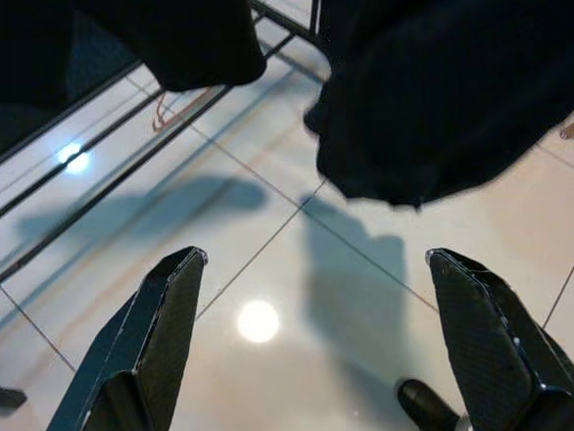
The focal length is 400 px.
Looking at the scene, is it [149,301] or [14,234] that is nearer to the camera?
[149,301]

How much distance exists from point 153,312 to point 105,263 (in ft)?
2.765

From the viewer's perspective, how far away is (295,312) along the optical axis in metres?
0.821

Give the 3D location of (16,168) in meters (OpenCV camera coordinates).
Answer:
(-0.635, -0.110, 0.912)

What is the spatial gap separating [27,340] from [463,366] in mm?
892

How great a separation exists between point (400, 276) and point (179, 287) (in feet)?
2.719

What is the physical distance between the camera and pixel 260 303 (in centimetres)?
82.3

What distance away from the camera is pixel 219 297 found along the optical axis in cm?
82.3

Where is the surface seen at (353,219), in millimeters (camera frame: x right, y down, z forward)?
(153, 9, 918)

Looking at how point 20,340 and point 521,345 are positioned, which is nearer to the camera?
point 521,345

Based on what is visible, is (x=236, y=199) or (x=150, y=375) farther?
(x=236, y=199)

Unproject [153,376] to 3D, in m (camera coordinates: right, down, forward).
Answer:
(-0.025, 0.030, 0.073)

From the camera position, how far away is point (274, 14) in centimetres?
98.9

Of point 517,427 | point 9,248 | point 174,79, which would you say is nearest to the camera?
point 517,427

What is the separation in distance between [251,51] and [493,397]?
0.588 m

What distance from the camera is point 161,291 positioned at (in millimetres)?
82

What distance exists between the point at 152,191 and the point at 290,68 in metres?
0.526

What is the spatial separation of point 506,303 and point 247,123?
98.4cm

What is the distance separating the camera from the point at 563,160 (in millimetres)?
984

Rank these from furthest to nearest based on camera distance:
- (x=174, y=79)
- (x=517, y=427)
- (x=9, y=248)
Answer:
(x=9, y=248) > (x=174, y=79) > (x=517, y=427)

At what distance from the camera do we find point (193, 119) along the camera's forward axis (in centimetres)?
89.8

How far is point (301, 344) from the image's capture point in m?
0.797

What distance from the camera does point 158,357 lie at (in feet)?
0.246
